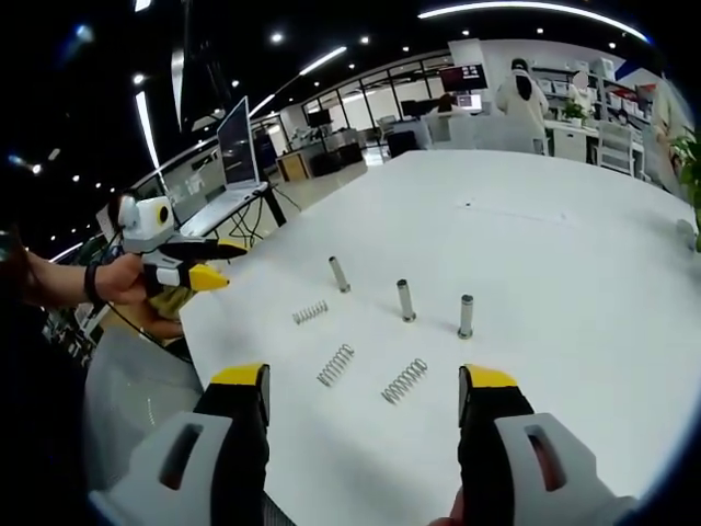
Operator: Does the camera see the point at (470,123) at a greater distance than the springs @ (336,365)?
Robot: Yes
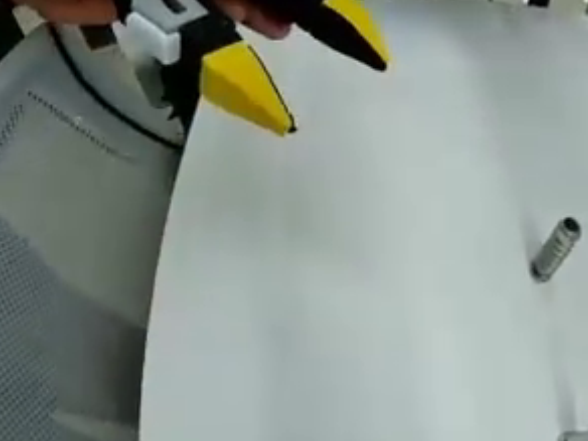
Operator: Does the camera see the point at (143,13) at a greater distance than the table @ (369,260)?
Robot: No
